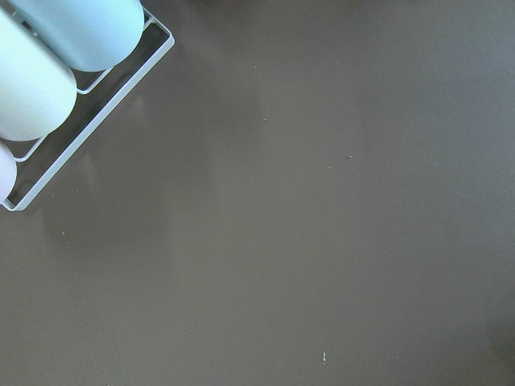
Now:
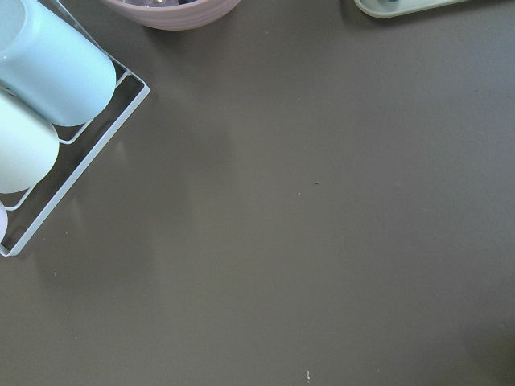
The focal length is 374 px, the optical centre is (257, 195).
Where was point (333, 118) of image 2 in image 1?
[372, 88]
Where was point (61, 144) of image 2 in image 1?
[77, 93]
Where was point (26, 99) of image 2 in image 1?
[43, 36]
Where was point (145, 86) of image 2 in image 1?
[170, 36]
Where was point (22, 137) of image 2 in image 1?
[37, 80]
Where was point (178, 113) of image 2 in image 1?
[204, 70]
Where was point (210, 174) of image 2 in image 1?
[235, 138]
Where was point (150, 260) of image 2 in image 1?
[166, 226]
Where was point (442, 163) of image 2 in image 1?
[485, 146]
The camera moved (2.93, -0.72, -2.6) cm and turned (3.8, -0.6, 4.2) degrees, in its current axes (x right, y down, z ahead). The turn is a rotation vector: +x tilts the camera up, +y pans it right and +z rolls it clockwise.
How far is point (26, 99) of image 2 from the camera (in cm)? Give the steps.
Match in image 1: (43, 36)
Lens distortion: small
With the camera's turn undone = (43, 36) rotated by (-3.8, 0.6, -4.2) degrees = (43, 81)
Disparity in y = 81 − 99 = -18 px
Pixels from centre = 81 − 195 = -114 px
Depth = (focal length × move down − pixels from centre × move ahead) / disparity = (374 × (-0.72) − (-114) × (-2.6)) / (-18) = (-269.28 − 296.4) / (-18) = -565.68 / (-18) = 31.4 cm
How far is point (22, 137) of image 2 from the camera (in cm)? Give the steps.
Match in image 1: (37, 80)
Lens distortion: small
With the camera's turn undone = (37, 80) rotated by (-3.8, 0.6, -4.2) degrees = (39, 123)
Disparity in x = 39 − 22 = 17 px
Pixels from centre = 39 − 257 = -218 px
Depth = (focal length × move right − pixels from centre × move ahead) / disparity = (374 × 2.93 − (-218) × (-2.6)) / 17 = (1095.82 − 566.8) / 17 = 529.02 / 17 = 31.1 cm
